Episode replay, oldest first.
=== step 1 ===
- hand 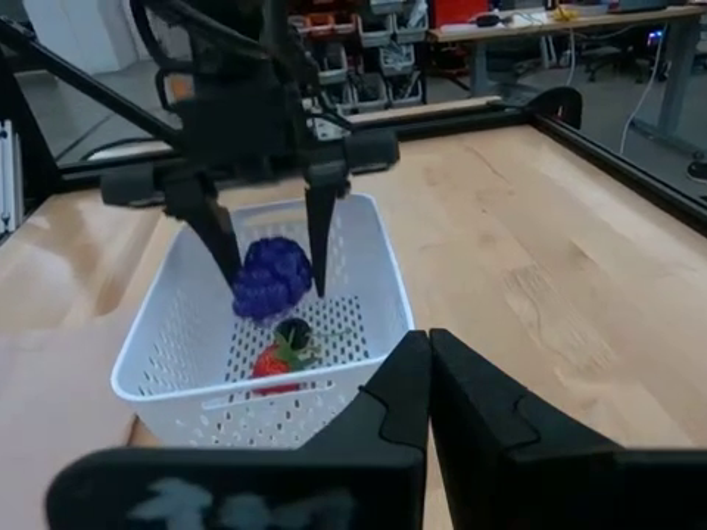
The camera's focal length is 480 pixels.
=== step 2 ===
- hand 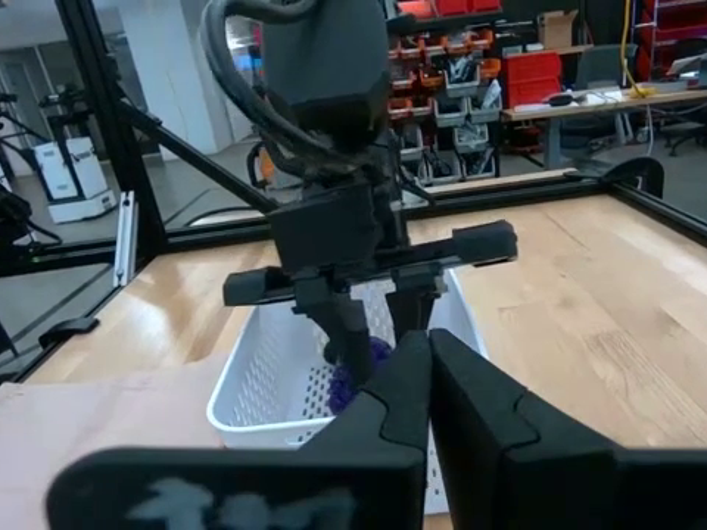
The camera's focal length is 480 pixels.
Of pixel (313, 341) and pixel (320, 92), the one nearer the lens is pixel (320, 92).
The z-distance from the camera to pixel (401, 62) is 2.604 m.
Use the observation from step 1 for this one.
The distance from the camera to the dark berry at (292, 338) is 0.345 m.
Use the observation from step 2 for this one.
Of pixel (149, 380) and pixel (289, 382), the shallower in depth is pixel (289, 382).
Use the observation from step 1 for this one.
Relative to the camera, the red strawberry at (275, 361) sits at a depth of 0.337 m.
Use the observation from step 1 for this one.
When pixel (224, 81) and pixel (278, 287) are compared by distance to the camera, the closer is pixel (224, 81).
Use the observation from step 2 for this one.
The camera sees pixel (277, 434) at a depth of 0.254 m.
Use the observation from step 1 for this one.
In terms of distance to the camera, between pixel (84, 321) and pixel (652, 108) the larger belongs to pixel (652, 108).
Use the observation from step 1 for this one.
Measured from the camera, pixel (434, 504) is 0.258 m away.
